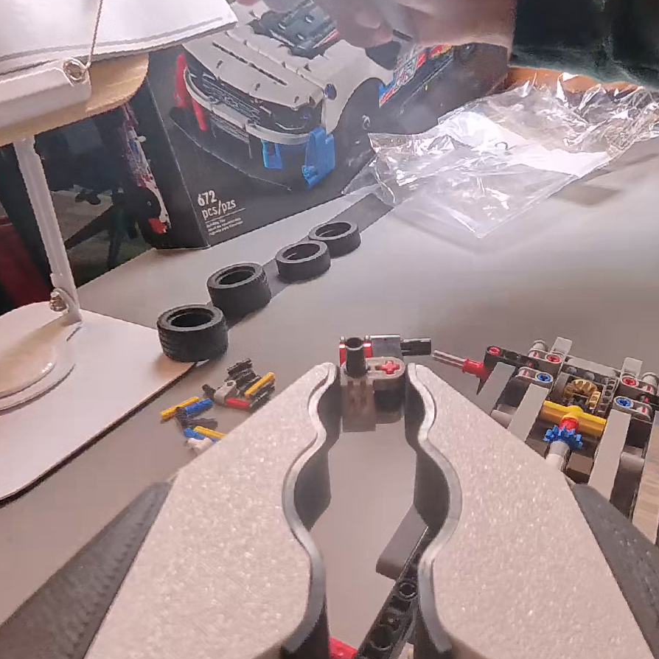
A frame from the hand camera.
camera-to-pixel (185,184) distance:
55.2 cm
camera-to-pixel (464,534) distance:
8.1 cm
camera-to-pixel (149,640) distance:
6.7 cm
camera-to-pixel (248,576) distance:
7.5 cm
camera-to-pixel (63,31) distance:
37.6 cm
